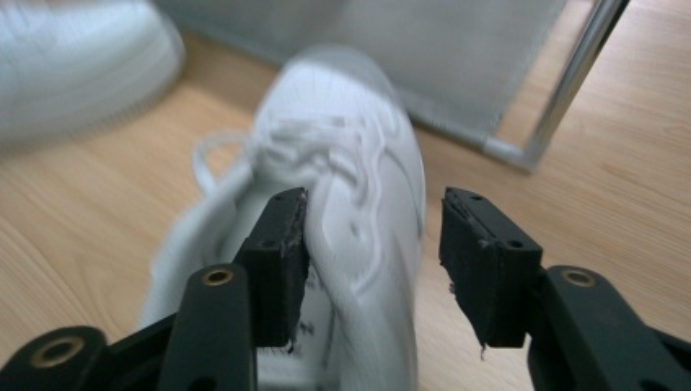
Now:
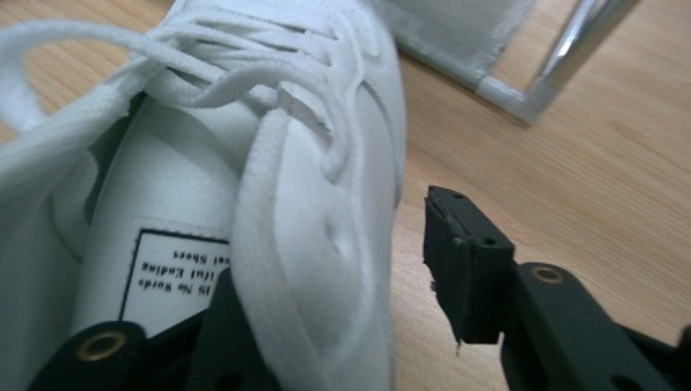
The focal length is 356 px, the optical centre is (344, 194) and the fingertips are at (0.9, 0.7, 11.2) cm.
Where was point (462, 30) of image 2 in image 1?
[466, 105]
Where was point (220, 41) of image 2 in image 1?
[293, 133]
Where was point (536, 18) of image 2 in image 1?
[528, 89]
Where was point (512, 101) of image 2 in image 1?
[513, 155]
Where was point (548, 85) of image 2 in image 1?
[536, 139]
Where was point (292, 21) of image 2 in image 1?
[339, 116]
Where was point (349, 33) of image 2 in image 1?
[374, 119]
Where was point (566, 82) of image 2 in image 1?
[551, 135]
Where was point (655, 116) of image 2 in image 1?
[641, 157]
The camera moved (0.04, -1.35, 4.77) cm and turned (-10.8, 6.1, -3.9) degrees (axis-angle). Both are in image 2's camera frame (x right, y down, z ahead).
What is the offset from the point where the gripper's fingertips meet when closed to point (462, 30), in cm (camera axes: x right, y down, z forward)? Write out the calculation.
Match in image 1: (466, 105)
Lens distortion: small
Corrected for the turn = (466, 105) rotated by (10.8, -6.1, 3.9) degrees = (440, 41)
Shift in x = 440 − 462 = -22 px
Pixels from centre = 440 − 344 = 96 px
Depth = (focal length × move right − pixels from centre × move ahead) / shift = (356 × 0.04 − 96 × 4.77) / (-22) = (14.24 − 457.92) / (-22) = -443.68 / (-22) = 20.2 cm
Right of the camera ≈ 6.7 cm
Down from the camera ≈ -9.5 cm
Offset = (right, down, depth) − fingertips = (6.7, -9.5, 20.2) − (0.9, 0.7, 11.2) = (5.8, -10.2, 9.0) cm
Between the fingers? no
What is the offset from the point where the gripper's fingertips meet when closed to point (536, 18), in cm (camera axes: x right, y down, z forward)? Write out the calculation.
Match in image 1: (528, 89)
Lens distortion: small
Corrected for the turn = (528, 89) rotated by (10.8, -6.1, 3.9) degrees = (502, 31)
Shift in x = 502 − 536 = -34 px
Pixels from centre = 502 − 344 = 158 px
Depth = (focal length × move right − pixels from centre × move ahead) / shift = (356 × 0.04 − 158 × 4.77) / (-34) = (14.24 − 753.66) / (-34) = -739.42 / (-34) = 21.7 cm
Right of the camera ≈ 11.8 cm
Down from the camera ≈ -10.8 cm
Offset = (right, down, depth) − fingertips = (11.8, -10.8, 21.7) − (0.9, 0.7, 11.2) = (10.9, -11.5, 10.5) cm
Between the fingers? no
